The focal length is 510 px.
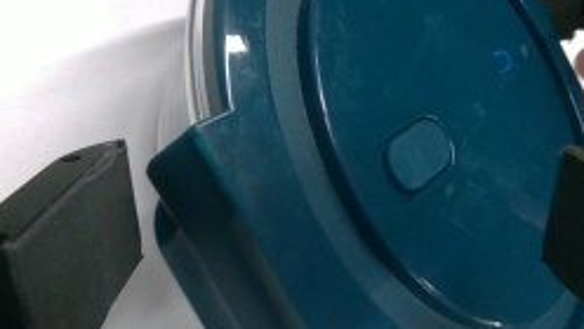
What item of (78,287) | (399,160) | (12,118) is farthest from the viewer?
(12,118)

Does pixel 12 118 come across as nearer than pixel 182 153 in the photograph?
No

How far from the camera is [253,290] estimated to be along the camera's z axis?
8.5 centimetres

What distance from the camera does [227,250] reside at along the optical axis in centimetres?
8.5

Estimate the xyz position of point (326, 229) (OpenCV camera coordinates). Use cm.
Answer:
(0.6, 1.2, 9.1)

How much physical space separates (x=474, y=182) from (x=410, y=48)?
1.38 inches

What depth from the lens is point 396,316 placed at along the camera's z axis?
0.309ft

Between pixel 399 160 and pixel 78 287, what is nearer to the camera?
pixel 78 287

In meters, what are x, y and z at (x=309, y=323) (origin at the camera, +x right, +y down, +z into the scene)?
(0.003, 0.026, 0.082)

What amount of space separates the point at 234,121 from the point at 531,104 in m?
0.102

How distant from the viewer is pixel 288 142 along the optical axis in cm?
9.2

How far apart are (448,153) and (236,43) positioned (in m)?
0.055

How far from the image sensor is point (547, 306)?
0.124 metres

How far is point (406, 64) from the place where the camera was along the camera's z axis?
117 millimetres

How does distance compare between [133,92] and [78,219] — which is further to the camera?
[133,92]

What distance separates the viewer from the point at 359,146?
99 mm

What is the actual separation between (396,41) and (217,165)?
5.8cm

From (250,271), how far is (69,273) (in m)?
0.027

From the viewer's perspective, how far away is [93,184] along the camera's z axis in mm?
84

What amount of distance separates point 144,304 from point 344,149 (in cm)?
7.3

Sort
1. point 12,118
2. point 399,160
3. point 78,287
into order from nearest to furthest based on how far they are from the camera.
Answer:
point 78,287, point 399,160, point 12,118

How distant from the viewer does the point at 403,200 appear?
10.3 centimetres

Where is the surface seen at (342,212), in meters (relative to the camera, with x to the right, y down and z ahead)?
(0.009, 0.009, 0.095)
